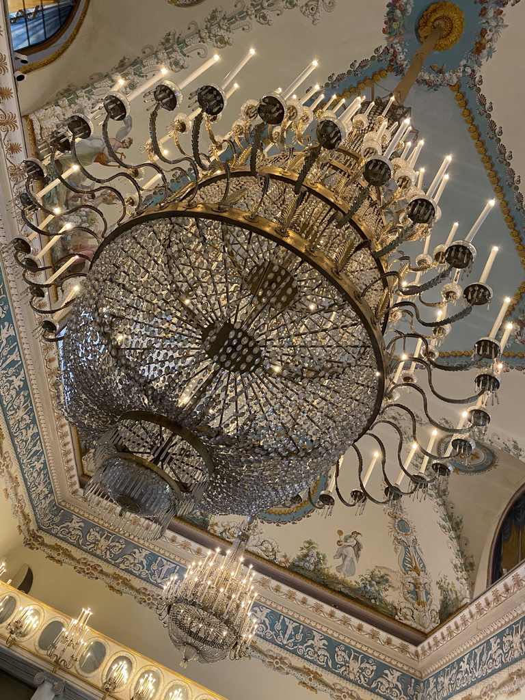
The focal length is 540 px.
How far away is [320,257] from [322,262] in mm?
26

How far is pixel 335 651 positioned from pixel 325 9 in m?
7.02

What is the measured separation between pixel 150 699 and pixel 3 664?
1.52 meters

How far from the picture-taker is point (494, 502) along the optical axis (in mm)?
6305

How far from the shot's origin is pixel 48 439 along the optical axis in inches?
258

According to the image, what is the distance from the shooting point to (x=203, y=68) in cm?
270

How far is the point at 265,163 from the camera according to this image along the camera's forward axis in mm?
2961

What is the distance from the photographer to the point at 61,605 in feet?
21.2

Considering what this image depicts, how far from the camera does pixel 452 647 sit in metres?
6.21

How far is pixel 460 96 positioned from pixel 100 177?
325cm

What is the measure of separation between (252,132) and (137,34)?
1.59m

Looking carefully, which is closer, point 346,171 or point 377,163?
point 377,163

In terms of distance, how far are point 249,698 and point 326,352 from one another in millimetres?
5642

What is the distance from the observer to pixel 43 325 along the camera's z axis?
3.09m

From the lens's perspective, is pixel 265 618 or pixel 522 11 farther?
pixel 265 618

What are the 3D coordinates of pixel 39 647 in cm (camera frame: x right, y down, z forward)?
(-228, 303, 551)

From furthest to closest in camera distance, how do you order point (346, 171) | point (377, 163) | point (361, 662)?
point (361, 662), point (346, 171), point (377, 163)

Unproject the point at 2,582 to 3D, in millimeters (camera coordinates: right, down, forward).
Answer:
(-2774, 2482, 5758)

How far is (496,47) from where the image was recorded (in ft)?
14.3

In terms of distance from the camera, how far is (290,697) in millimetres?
6348

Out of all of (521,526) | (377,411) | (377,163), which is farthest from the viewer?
(521,526)

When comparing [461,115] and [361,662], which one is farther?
[361,662]

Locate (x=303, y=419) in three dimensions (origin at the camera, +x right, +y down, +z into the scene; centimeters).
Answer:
(18, 31, 239)
